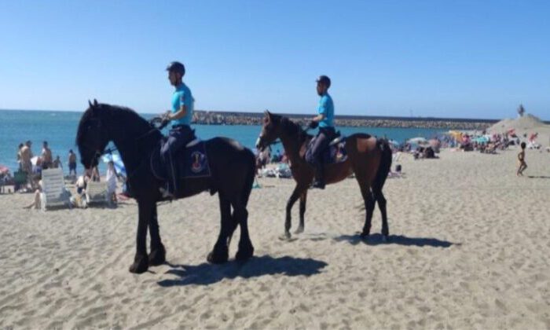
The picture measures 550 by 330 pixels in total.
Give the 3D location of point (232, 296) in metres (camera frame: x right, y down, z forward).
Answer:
(-0.52, 1.61, 5.73)

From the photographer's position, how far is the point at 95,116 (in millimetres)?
6648

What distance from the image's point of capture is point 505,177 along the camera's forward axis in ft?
65.8

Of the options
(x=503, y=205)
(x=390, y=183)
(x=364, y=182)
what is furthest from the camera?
(x=390, y=183)

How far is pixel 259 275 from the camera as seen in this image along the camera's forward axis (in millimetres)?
6527

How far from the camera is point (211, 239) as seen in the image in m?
8.84

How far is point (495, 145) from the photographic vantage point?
41.5 metres

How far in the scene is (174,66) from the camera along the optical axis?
22.6 ft

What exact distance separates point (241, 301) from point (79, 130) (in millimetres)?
3374

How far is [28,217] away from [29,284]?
21.2 ft

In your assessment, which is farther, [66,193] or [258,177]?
[258,177]

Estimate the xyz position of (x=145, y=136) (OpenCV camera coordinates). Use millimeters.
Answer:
(-1903, -422, 6883)

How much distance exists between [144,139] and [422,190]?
450 inches

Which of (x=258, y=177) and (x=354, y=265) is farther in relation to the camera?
(x=258, y=177)

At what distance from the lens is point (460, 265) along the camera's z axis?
6.81 meters

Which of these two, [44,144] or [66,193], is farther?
[44,144]

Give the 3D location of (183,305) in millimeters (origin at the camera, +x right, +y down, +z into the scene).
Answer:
(-1074, 1646, 5484)

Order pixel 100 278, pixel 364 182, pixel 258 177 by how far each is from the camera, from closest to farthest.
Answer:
pixel 100 278 < pixel 364 182 < pixel 258 177

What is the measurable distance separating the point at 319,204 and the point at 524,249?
6040 millimetres

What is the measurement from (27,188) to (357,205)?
13.7m

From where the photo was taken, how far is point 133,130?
687 cm

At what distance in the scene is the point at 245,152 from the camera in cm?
705

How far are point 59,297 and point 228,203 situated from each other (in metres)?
2.64
